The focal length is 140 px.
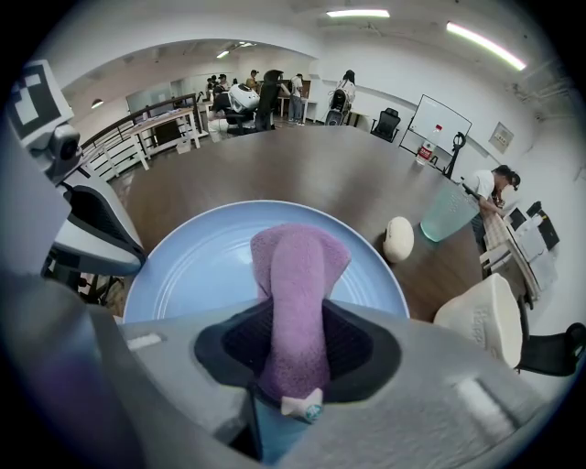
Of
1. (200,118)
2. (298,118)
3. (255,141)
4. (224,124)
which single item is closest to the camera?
(255,141)

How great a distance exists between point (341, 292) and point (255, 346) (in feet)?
0.309

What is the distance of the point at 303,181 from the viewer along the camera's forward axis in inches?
10.24

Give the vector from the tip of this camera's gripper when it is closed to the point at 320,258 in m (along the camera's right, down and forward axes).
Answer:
(0.027, -0.032, 0.002)

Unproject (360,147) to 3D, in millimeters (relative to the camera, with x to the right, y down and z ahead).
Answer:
(261, -340, 478)

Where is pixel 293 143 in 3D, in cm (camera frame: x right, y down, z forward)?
(-0.5, -28.1, 39.8)

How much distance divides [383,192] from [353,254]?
219 millimetres

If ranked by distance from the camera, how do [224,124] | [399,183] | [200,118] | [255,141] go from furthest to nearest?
[200,118] → [224,124] → [255,141] → [399,183]

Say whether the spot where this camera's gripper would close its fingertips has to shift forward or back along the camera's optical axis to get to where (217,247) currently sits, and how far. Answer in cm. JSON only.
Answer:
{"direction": "forward", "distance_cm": 3.6}

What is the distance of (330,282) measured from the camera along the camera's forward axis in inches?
4.17

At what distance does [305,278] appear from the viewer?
0.321ft

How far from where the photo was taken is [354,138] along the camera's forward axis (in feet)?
1.825

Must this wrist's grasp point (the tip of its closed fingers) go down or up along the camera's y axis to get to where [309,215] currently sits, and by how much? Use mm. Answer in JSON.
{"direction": "up", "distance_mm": 72}

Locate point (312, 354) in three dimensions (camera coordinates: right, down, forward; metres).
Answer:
(0.011, 0.077, 0.071)

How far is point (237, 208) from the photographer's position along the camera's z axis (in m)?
0.152

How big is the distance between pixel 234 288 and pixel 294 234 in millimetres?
80

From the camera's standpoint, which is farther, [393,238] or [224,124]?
[224,124]

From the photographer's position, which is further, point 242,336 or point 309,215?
point 309,215

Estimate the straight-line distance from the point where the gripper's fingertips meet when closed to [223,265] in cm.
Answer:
7.6

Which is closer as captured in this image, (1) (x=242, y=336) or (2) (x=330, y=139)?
(1) (x=242, y=336)

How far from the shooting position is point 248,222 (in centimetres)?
15.9

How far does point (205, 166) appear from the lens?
0.277m

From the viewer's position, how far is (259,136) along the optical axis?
1.390ft

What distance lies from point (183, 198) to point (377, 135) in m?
3.972

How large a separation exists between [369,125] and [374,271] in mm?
4454

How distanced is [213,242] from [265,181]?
6.07 inches

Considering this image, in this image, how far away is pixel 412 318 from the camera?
0.119 m
